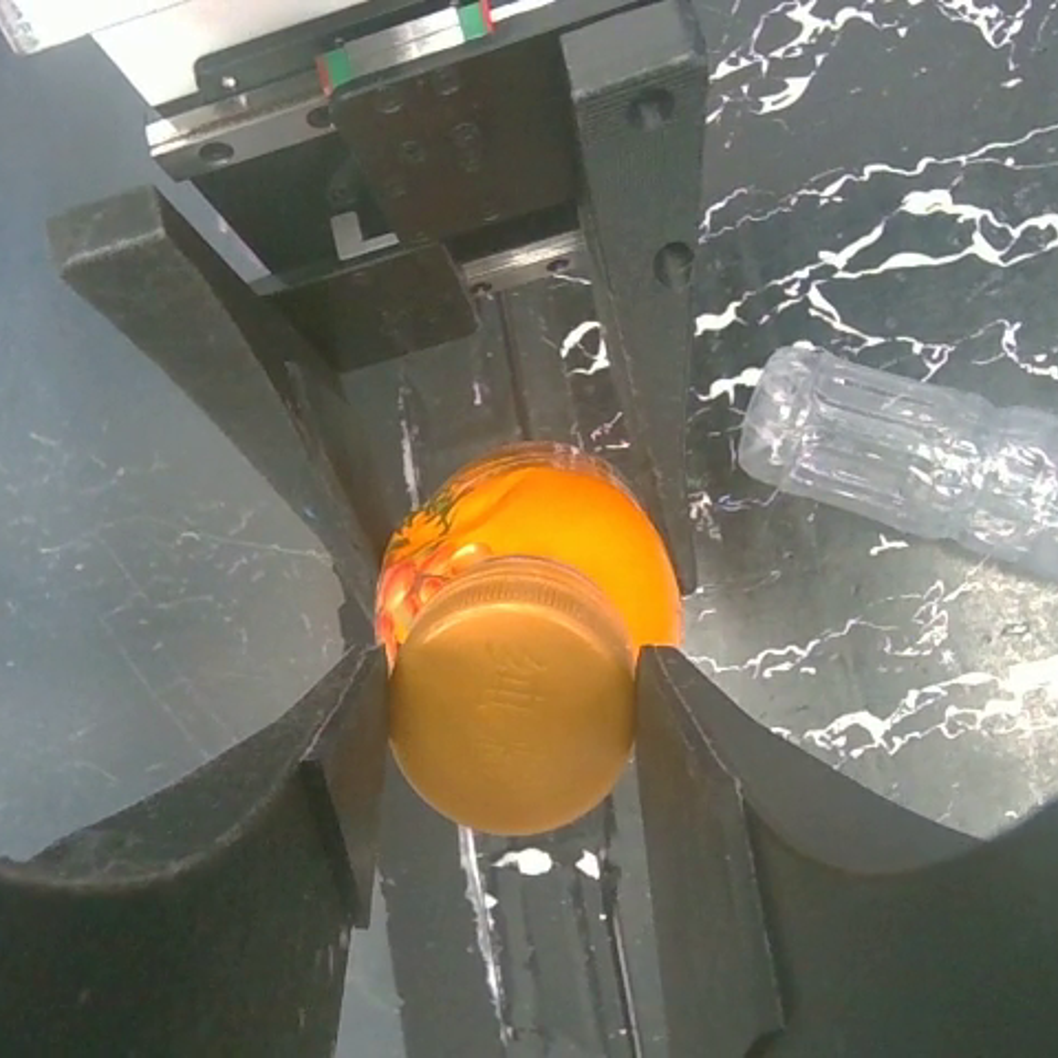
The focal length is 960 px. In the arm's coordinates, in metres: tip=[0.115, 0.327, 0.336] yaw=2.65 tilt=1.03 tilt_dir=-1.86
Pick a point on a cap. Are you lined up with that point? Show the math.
Cap: pixel (512, 695)
Going straight down, the gripper lands at: (516, 660)
Gap right in the image: about 0.001 m
Gap up in the image: about -0.005 m
Image right, in the arm's axes = (cos(yaw), sin(yaw)) = (cos(2.65), sin(2.65)) = (-0.882, 0.472)
Image up, in the arm's axes = (-sin(yaw), cos(yaw)) = (-0.472, -0.882)
Move = gap right * image right + gap up * image up = 0.001 * (-0.882, 0.472) + (-0.005) * (-0.472, -0.882) = (0.001, 0.005) m
Goal = tip + move = (0.115, 0.327) + (0.001, 0.005) = (0.116, 0.332) m
Distance to move = sqrt(0.001^2 + 0.005^2) = 0.005 m
Lined up (within 0.02 m)? 0.005 < 0.02, so yes
